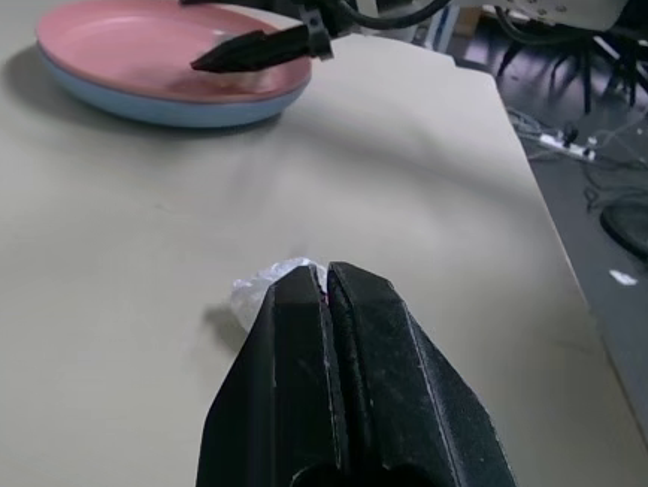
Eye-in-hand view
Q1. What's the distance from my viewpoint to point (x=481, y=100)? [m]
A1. ~0.529 m.

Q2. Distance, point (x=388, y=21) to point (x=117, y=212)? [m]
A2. ~0.173 m.

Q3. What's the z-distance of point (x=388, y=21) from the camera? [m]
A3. ~0.313 m.

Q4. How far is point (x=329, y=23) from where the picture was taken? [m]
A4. ~0.321 m.

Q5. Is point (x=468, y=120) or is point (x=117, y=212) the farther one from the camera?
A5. Point (x=468, y=120).

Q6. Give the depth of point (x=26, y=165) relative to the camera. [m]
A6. ~0.293 m.

